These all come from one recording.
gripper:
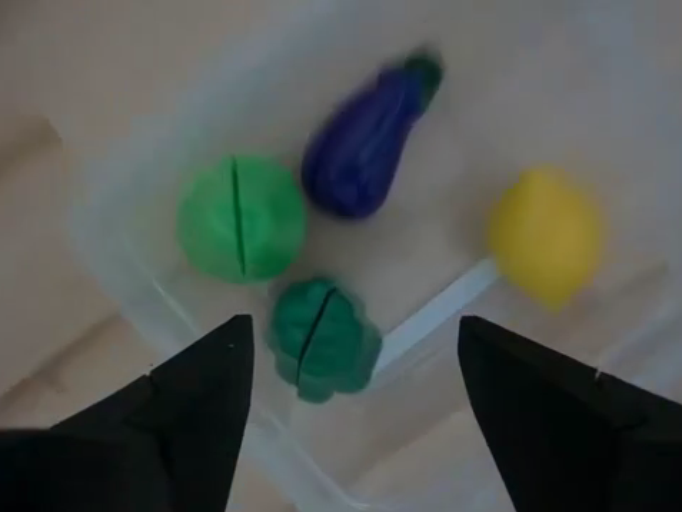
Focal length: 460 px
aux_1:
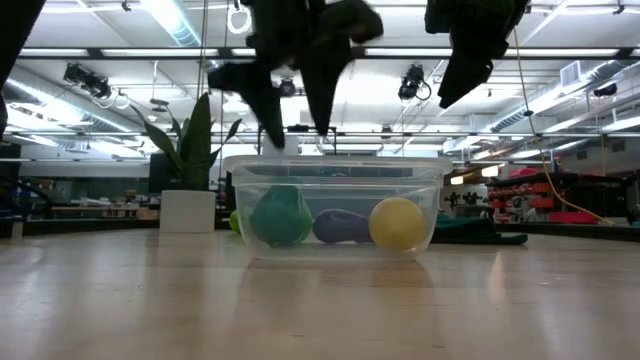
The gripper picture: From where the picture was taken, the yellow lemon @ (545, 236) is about 7 in away.
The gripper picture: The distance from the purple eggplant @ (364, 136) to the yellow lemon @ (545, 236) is 3 in.
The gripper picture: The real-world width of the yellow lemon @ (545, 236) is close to 2 in.
